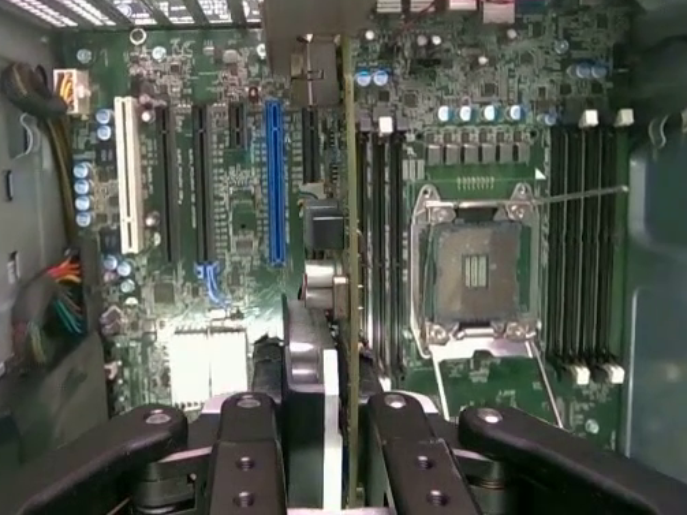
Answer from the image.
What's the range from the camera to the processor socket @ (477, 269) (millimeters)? 313 mm
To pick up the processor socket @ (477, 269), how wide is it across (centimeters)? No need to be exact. 8 cm
